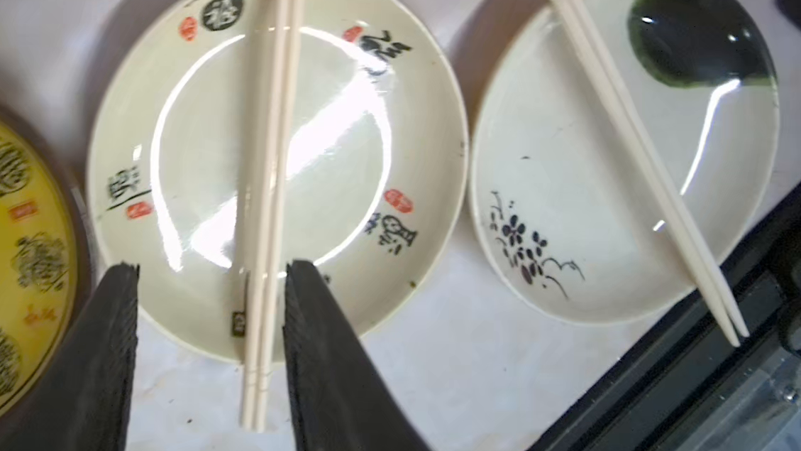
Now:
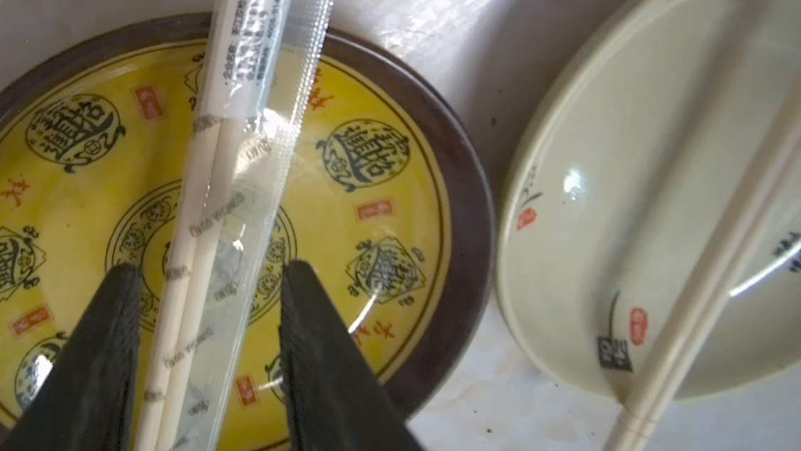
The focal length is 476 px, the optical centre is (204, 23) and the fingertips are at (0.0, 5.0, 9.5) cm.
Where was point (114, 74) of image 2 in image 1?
out of view
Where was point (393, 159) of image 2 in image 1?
[22, 167]
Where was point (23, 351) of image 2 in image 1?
out of view
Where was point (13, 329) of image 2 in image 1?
out of view
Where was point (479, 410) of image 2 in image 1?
[174, 399]
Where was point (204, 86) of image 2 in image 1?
out of view
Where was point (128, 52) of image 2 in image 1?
out of view
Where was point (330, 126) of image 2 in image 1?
out of view
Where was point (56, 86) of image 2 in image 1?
out of view
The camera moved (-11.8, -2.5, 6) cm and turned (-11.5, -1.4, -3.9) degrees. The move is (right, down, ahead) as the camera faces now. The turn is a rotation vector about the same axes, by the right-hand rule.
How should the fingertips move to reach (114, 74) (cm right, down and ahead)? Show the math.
Same point in image 1: out of view, so can't triangulate
Estimated depth ≈ 11.1 cm
Right of the camera = (x - centre x) * depth / focal length = (114 - 204) * 11.1 / 476 = -2.1 cm
Down from the camera = (y - centre y) * depth / focal length = (74 - 23) * 11.1 / 476 = 1.2 cm
From the fingertips = (right, down, depth) - fingertips = (-2.1, 1.2, 11.1) - (0.0, 5.0, 9.5) = (-2.1, -3.8, 1.6) cm
Between the fingers? no
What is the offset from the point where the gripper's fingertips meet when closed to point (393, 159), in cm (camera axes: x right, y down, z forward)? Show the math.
Same point in image 1: (22, 167)
Lens distortion: small
Without the rotation = (22, 167) rotated by (11.5, 1.4, 3.9) degrees = (36, 55)
Shift in x = 36 - 393 = -357 px
Pixels from centre = 36 - 204 = -168 px
Depth = (focal length * move right - pixels from centre * move ahead) / shift = (476 * (-11.8) - (-168) * 6) / (-357) = (-5616.8 - (-1008)) / (-357) = -4608.8 / (-357) = 12.9 cm
Right of the camera ≈ 5.1 cm
Down from the camera ≈ 3.4 cm
From the fingertips = (right, down, depth) - fingertips = (5.1, 3.4, 12.9) - (0.0, 5.0, 9.5) = (5.1, -1.6, 3.4) cm
Between the fingers? no
